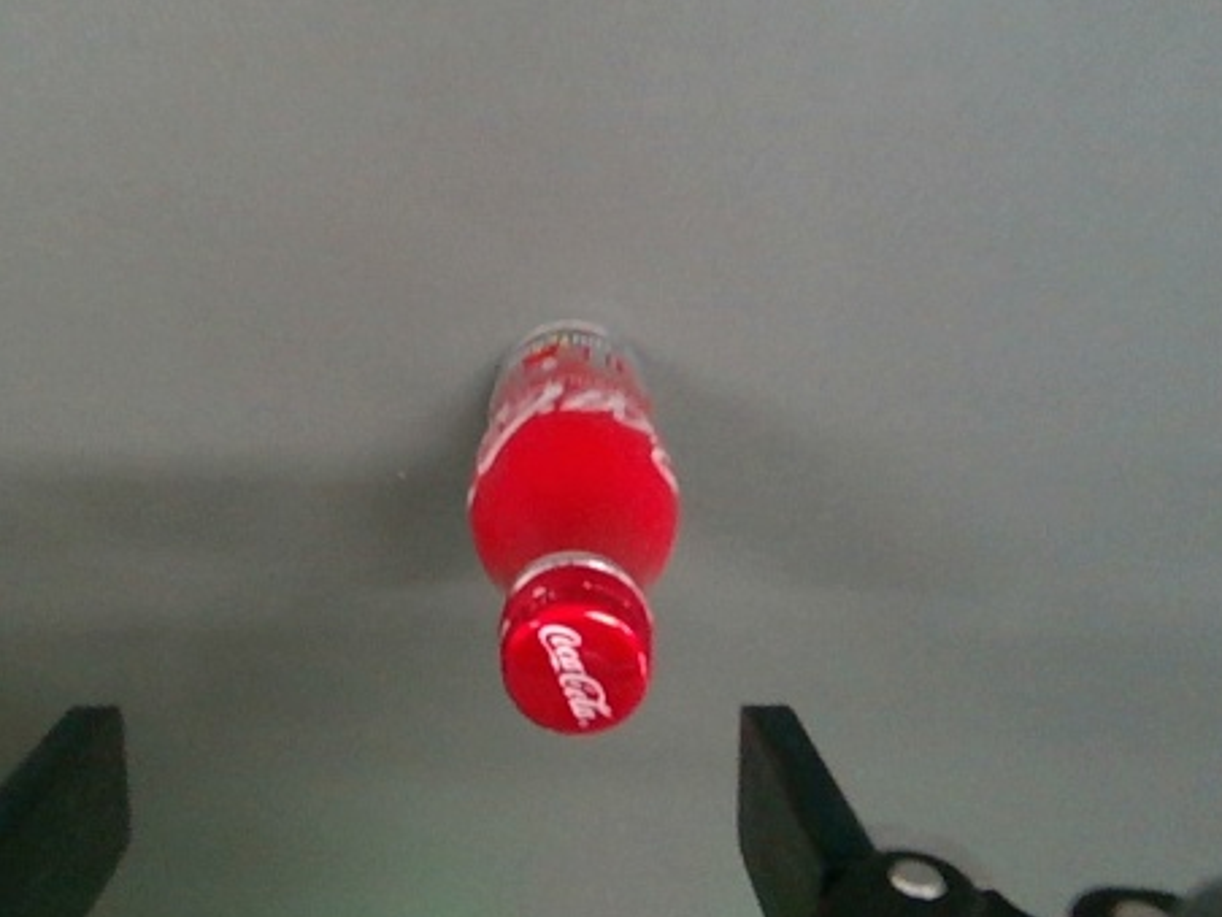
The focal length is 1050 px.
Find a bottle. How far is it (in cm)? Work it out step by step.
Location: (571, 501)
Endpoints: (471, 527), (674, 527)
Size in pixels = 674 − 471 = 203 px
Actual size ≈ 4.6 cm
Distance = focal length × actual size / size in pixels = 1050 × 4.6 / 203 = 23.8 cm
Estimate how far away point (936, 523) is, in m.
0.365
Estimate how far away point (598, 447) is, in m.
0.239
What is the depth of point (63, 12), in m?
0.334
